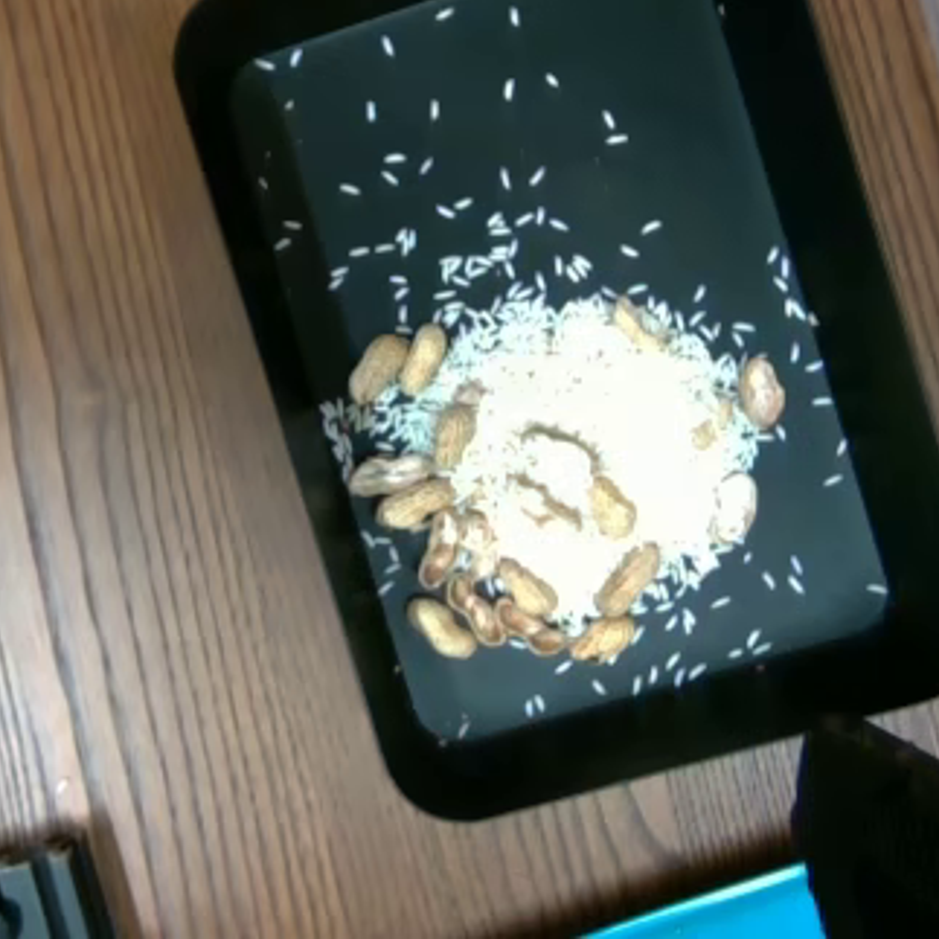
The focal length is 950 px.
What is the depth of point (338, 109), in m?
0.325
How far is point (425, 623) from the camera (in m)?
0.324
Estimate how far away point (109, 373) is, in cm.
33.5
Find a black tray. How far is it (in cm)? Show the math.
Pixel: (486, 754)
Edge pixels: (283, 425), (876, 248)
Apparent size = sqrt((876 - 283)^2 + (425 - 248)^2) = 619 px
True size: about 19.4 cm
Depth = focal length * true size / apparent size = 950 * 19.4 / 619 = 29.8 cm
